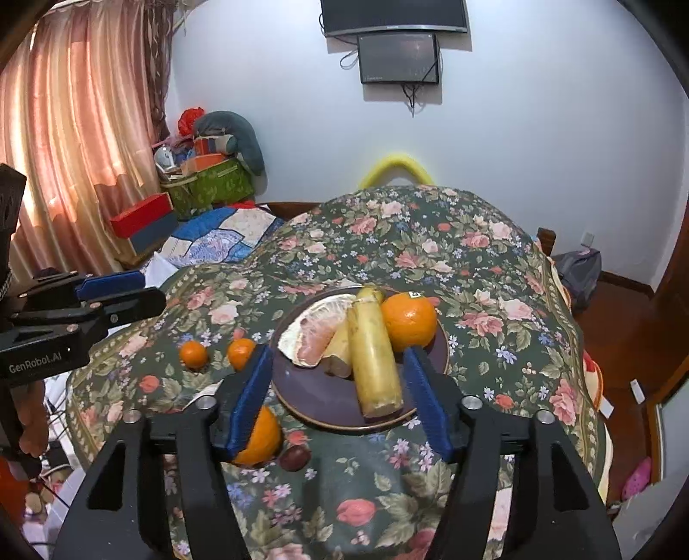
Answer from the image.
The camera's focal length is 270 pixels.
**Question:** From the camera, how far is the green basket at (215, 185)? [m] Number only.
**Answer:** 1.409

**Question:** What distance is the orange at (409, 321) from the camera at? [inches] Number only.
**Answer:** 9.8

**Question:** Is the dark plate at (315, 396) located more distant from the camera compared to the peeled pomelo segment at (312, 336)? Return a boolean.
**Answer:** false

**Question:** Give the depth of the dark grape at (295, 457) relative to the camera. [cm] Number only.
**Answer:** 18.4

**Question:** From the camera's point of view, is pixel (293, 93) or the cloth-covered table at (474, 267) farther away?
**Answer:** pixel (293, 93)

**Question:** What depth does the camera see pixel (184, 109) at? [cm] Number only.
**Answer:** 150.4

